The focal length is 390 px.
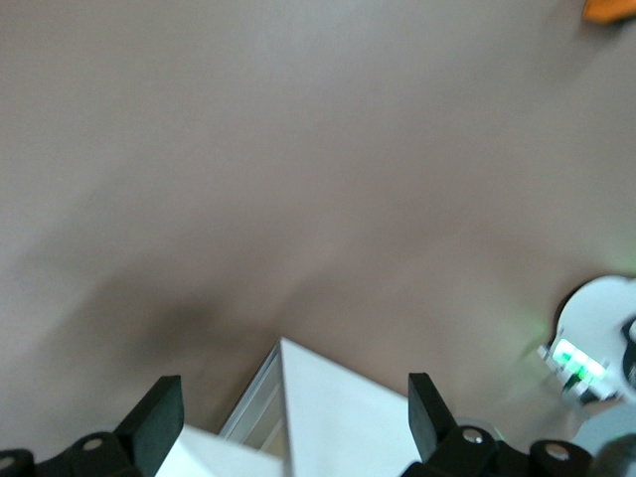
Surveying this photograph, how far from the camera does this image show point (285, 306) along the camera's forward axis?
550mm

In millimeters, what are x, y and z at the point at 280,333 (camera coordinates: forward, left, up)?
(561, 58, -136)

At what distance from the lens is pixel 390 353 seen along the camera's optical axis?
59.8cm

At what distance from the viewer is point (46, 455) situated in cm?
56.5

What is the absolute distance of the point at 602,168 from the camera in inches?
21.86

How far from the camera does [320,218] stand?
0.519 m

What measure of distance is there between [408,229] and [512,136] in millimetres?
188

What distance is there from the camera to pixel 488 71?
1.612ft

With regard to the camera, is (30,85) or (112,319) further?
(112,319)

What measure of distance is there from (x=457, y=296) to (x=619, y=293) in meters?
0.253

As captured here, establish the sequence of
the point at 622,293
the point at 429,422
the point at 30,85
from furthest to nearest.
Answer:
the point at 622,293 → the point at 30,85 → the point at 429,422

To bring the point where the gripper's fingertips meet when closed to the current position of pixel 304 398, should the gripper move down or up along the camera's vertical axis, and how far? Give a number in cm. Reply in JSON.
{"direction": "down", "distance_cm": 12.3}

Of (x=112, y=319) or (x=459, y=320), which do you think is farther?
(x=459, y=320)

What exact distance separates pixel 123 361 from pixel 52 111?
336mm

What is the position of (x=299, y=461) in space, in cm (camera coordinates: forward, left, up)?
(34.1, 1.9, -19.8)

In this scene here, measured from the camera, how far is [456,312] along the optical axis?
1.947 ft

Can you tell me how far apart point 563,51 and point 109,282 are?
26.32 inches

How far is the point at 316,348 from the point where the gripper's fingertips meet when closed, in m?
0.425

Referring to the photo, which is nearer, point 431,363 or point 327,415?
point 327,415

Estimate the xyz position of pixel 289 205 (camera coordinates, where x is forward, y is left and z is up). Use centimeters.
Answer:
(50.8, 4.0, 4.6)

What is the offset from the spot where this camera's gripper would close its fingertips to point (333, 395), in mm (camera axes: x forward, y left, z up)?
(326, -27, -138)

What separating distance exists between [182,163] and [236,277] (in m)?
0.165

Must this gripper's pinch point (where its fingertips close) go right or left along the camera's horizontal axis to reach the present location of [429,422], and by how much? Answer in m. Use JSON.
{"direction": "right", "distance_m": 0.044}

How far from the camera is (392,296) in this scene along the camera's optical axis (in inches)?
22.38

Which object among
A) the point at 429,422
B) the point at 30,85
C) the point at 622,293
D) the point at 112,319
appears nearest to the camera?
the point at 429,422

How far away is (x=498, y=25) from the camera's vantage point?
0.476 m

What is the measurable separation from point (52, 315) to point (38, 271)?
0.063 meters
